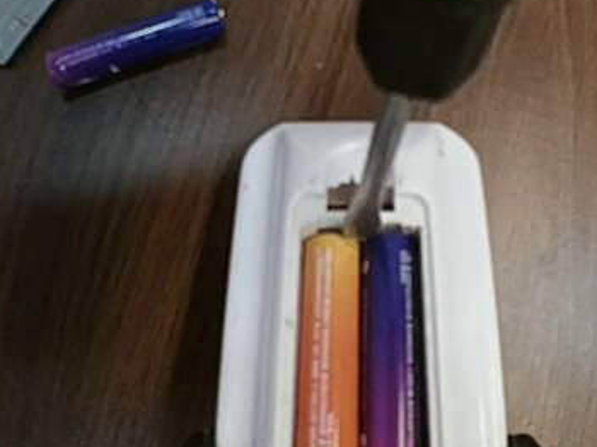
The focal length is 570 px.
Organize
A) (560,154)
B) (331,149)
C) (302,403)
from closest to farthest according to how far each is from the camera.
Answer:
(302,403)
(331,149)
(560,154)

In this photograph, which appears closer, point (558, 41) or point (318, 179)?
point (318, 179)

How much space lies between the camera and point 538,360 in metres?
0.126

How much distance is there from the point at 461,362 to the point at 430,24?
6.2 centimetres

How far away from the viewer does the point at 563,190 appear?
133 mm

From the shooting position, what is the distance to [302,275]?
0.102 m

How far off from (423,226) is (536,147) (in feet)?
0.169

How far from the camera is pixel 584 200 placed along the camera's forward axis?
0.436 feet

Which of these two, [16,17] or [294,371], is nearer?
[294,371]

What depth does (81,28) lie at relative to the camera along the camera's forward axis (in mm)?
134

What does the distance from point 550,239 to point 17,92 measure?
13.7 centimetres

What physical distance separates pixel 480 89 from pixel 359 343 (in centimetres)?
7.6

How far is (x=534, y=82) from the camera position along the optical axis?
0.138m

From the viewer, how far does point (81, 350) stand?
0.398 feet

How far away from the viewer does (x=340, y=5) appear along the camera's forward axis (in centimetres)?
13.8

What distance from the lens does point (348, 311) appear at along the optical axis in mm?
97

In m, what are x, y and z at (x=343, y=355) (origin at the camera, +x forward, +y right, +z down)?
(0.093, 0.007, 0.022)

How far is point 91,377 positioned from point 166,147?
55 mm

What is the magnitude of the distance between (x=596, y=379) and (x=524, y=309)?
0.027 meters

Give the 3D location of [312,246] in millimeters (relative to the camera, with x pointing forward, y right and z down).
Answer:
(103, 3, 4)

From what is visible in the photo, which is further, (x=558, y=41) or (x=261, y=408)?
(x=558, y=41)

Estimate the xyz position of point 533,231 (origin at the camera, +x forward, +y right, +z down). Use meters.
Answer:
(0.131, 0.056, 0.003)

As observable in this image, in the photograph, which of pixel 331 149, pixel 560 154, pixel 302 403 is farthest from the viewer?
pixel 560 154
